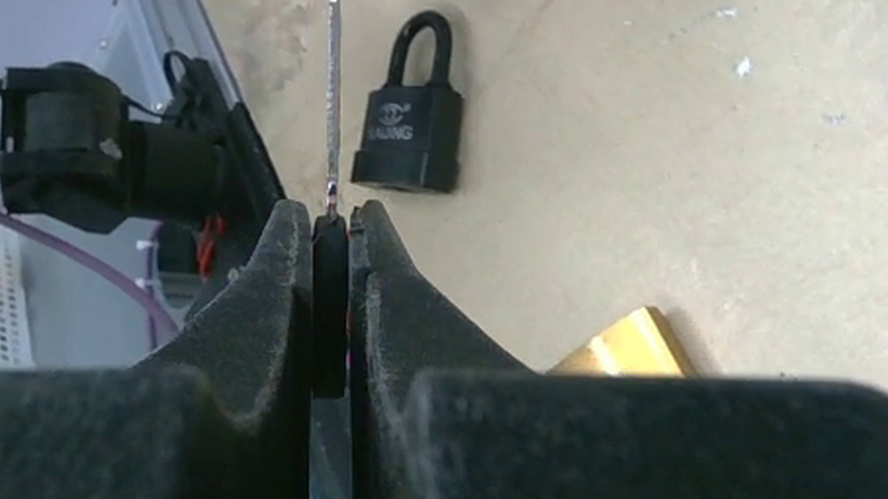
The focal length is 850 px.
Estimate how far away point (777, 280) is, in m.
0.270
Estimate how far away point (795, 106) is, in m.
0.274
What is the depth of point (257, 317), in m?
0.092
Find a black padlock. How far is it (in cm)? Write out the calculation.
Location: (413, 118)
Opposite edges: (370, 94), (463, 107)
Size in the image = √((463 − 370)² + (107 − 94)²) = 94 px
True size ≈ 4.7 cm
Depth = focal length × true size ÷ size in the image = 850 × 4.7 ÷ 94 = 42.5 cm
